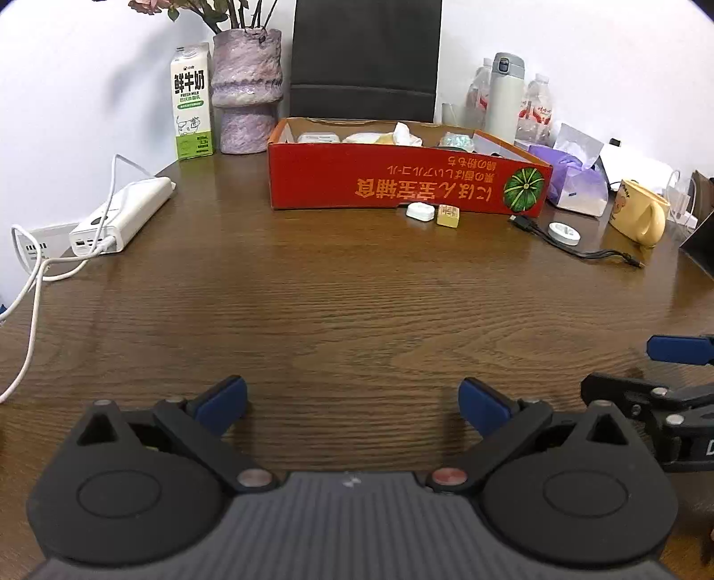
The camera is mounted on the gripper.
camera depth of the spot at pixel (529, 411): 8.3 centimetres
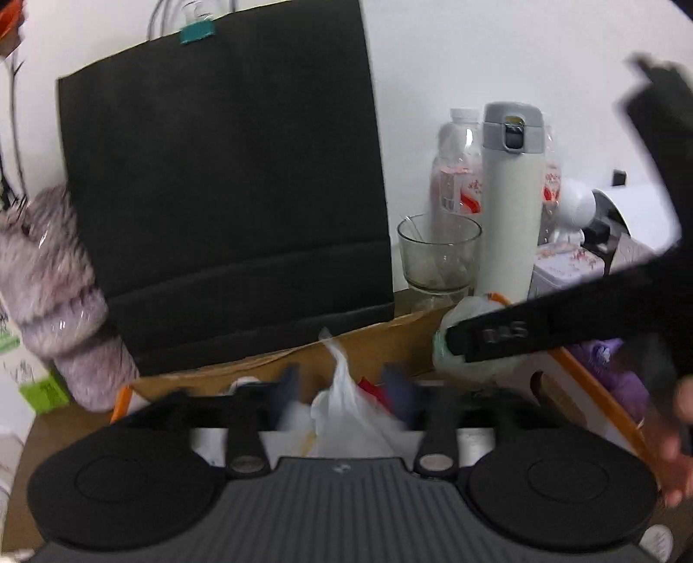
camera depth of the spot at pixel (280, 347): 28.2 centimetres
